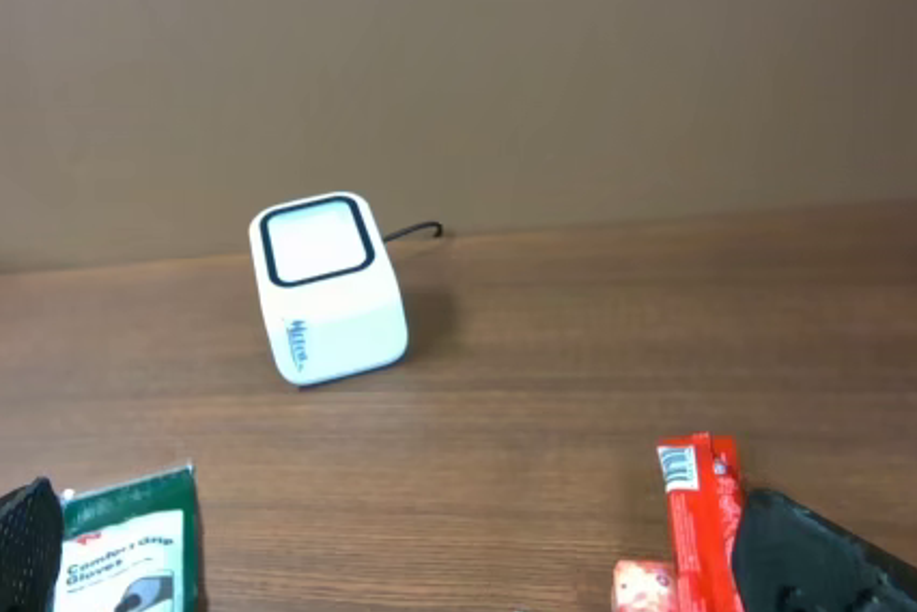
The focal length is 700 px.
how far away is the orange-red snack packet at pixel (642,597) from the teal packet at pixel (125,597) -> roughly 0.22 m
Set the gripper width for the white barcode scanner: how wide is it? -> roughly 0.09 m
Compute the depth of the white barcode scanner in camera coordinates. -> roughly 0.46 m
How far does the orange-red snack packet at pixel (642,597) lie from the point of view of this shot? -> roughly 0.26 m
